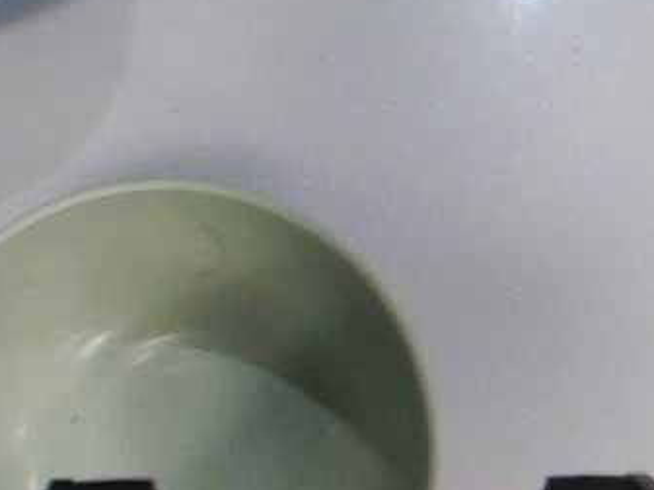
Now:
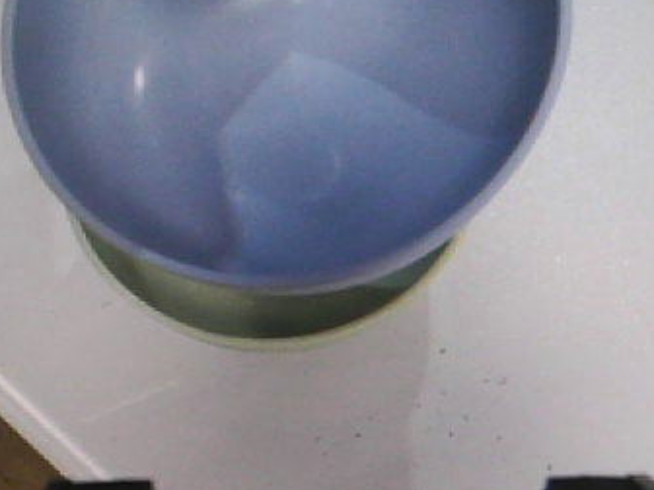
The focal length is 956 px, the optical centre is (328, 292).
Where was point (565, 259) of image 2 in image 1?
out of view
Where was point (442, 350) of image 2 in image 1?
out of view
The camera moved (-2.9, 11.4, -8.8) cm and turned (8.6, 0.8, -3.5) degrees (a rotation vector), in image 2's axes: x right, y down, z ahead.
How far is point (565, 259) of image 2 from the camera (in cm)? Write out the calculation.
In image 1: out of view, so can't triangulate
Depth ~ 35.2 cm
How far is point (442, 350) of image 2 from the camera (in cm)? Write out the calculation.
In image 1: out of view, so can't triangulate
Depth ~ 34.1 cm
